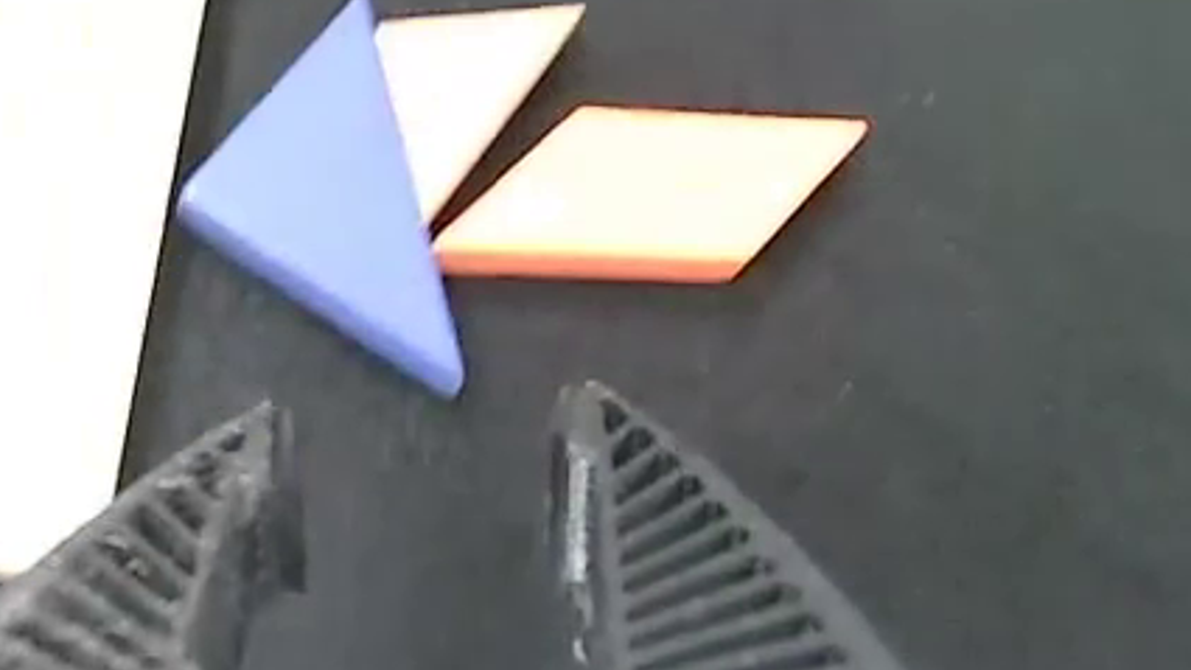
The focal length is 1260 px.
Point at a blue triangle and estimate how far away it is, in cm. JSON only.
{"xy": [304, 194], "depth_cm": 18.4}
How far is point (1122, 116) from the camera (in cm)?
22.8
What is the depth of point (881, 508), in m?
0.18
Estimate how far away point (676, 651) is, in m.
0.10
